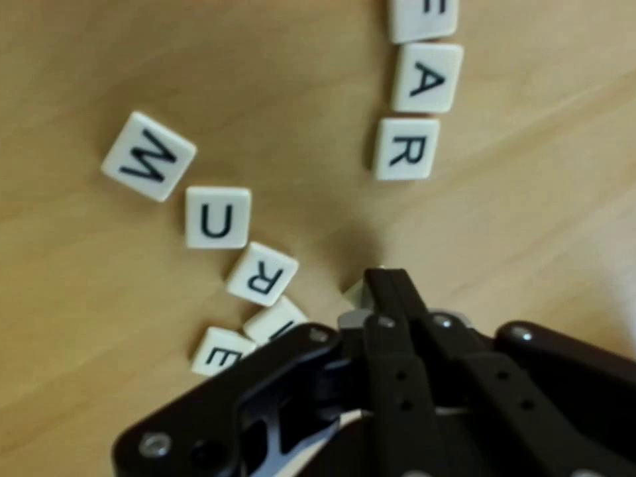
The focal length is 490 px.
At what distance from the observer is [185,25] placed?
0.117 m

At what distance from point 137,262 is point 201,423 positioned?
69mm

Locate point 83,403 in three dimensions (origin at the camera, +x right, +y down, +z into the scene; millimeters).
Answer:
(-80, 57, 164)

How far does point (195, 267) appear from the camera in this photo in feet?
0.494

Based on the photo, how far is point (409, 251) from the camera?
0.173 m

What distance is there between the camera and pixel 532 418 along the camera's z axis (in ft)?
0.282

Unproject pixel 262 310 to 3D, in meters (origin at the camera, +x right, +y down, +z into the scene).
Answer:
(-0.019, 0.025, 0.167)

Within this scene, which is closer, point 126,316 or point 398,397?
point 398,397

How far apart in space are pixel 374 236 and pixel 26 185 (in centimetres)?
10.4

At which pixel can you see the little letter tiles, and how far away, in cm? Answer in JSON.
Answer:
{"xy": [218, 219], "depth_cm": 14.0}

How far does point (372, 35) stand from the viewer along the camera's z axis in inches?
5.19

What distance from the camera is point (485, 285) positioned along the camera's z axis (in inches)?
7.59

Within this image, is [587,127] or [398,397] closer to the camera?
[398,397]

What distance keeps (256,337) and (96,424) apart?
66 millimetres

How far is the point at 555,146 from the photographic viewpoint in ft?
0.555

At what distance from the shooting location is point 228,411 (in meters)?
0.093

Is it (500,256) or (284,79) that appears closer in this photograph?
(284,79)

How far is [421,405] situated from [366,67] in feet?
0.299
